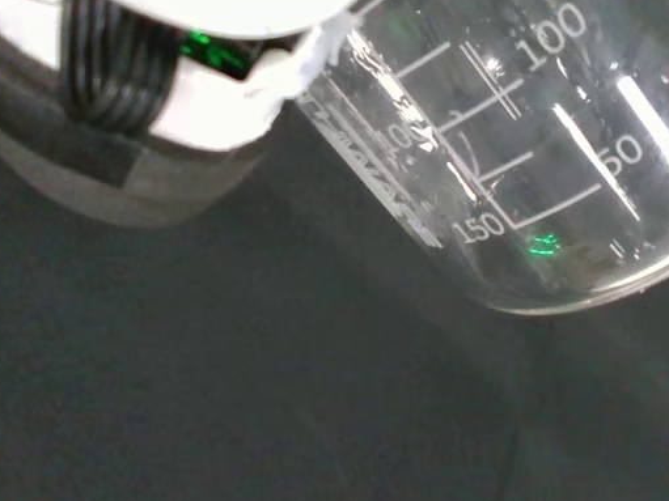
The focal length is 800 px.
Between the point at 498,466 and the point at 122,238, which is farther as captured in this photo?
the point at 498,466

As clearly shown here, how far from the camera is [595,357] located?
37.0 centimetres

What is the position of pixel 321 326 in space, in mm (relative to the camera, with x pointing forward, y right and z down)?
(279, -5, 27)

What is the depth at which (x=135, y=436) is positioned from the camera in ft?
0.77

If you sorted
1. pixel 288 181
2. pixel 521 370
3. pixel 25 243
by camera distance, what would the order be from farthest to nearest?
pixel 521 370, pixel 288 181, pixel 25 243

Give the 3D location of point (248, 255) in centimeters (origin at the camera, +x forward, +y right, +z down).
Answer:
(26.4, -2.9, 0.2)

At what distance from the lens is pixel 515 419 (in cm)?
33.4

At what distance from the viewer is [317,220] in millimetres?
282

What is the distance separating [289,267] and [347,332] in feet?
0.11

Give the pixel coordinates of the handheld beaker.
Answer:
[538,141]

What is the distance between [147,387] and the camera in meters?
0.24

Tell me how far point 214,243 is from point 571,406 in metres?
0.19

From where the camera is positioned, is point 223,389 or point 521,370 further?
point 521,370

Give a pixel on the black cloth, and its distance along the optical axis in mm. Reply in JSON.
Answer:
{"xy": [224, 429], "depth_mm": 252}

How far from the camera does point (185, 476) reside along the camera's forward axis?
242 mm

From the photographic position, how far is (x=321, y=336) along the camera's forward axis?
0.915 ft

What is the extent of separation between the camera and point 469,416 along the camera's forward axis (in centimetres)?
31.9

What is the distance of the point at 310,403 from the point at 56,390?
87mm

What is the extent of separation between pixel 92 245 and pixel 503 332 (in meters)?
0.18
